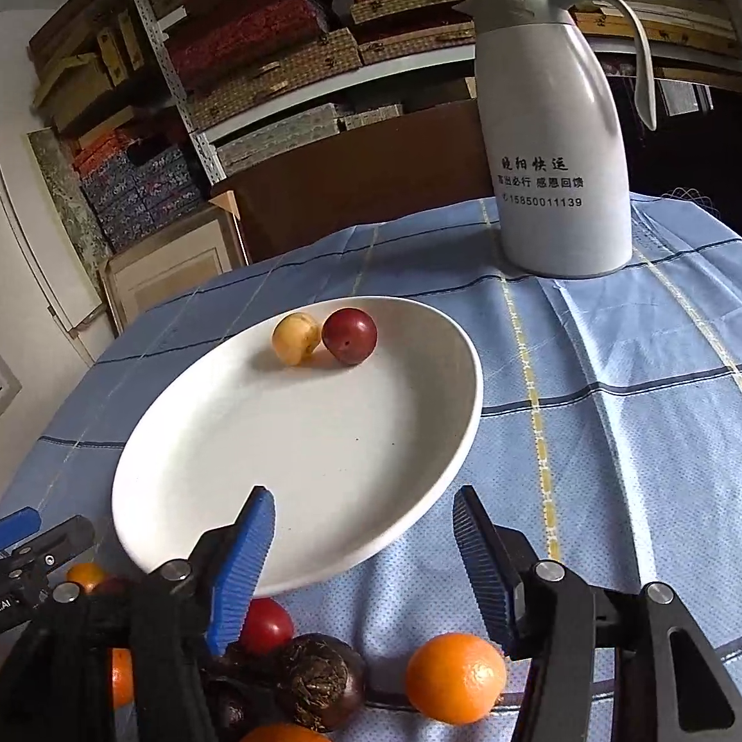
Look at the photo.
The real width of the red fruit at <350, 332> is roughly 4.1 centimeters.
Measured point to point, the red fruit at <350, 332> and the orange at <457, 674> are 22.6 centimeters apart.
Along the camera's viewing axis, the soft blue checked cloth is 17.2 centimeters out.
